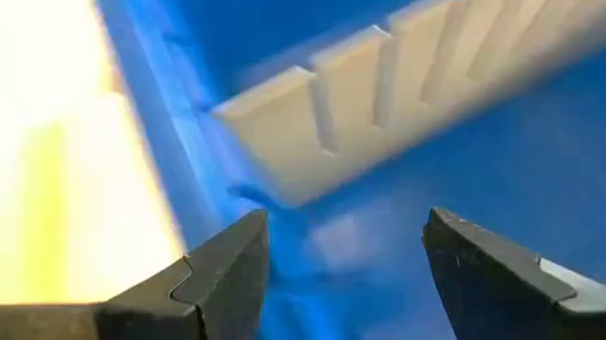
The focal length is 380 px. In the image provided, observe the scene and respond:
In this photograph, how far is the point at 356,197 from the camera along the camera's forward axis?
0.892 ft

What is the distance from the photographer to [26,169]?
0.339m

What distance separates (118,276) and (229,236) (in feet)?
0.872

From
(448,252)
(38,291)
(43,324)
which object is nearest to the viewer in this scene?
(43,324)

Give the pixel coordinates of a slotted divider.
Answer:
(410, 80)

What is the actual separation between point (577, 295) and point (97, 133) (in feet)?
1.225

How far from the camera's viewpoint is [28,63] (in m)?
0.373

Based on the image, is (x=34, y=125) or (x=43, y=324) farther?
(x=34, y=125)

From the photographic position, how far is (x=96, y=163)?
0.340 meters

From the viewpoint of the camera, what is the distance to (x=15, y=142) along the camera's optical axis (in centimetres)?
34.7

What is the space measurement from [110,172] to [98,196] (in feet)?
0.073

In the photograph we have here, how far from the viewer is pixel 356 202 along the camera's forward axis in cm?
27.2

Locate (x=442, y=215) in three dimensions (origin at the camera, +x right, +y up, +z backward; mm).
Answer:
(36, -12, -98)

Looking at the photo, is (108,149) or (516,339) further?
(108,149)

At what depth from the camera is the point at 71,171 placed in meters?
0.338

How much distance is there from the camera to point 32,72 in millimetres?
370

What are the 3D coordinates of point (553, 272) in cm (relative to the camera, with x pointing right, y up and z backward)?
(4.5, -1.8, -6.7)
